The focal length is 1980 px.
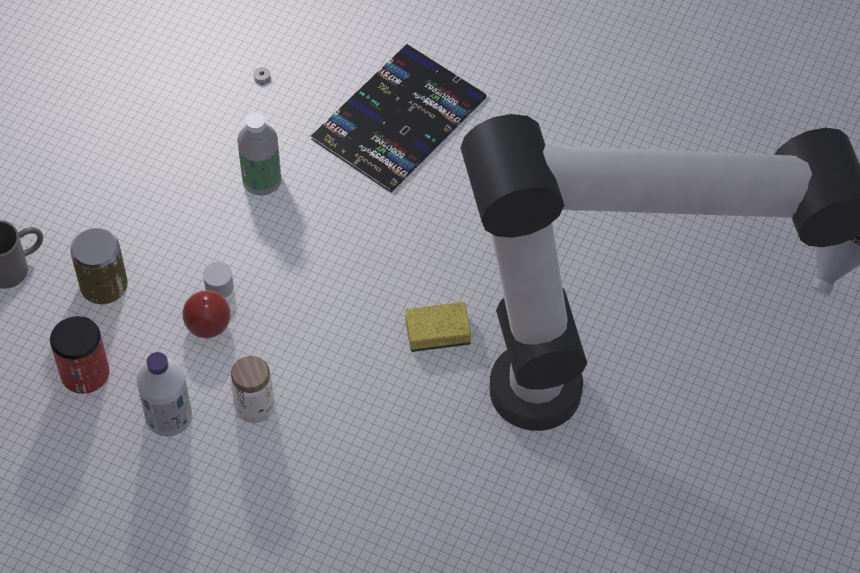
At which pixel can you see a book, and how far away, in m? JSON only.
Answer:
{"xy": [399, 117], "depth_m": 3.236}

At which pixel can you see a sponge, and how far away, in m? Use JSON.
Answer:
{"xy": [438, 327], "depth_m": 2.998}

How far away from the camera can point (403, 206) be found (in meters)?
3.15

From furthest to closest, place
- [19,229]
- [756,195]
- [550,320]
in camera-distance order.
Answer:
[19,229]
[550,320]
[756,195]

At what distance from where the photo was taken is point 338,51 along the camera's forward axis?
3322 mm

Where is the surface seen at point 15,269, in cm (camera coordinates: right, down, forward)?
(-63.6, -2.5, 303.8)

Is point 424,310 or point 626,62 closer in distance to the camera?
point 424,310

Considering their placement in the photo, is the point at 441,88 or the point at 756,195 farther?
the point at 441,88

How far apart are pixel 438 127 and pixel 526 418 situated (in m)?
0.57

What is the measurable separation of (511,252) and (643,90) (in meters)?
0.81

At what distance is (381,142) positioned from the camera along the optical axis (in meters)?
3.21

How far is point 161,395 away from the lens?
2.83 meters

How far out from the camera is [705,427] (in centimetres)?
294.4

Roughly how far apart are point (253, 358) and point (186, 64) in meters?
0.66

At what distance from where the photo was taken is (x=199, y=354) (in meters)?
3.00

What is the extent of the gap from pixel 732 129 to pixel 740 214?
2.417 ft

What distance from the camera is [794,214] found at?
253.7 centimetres

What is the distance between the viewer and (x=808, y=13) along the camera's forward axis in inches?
132.85

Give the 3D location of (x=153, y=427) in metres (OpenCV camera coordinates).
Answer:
(-0.408, 0.208, 2.917)
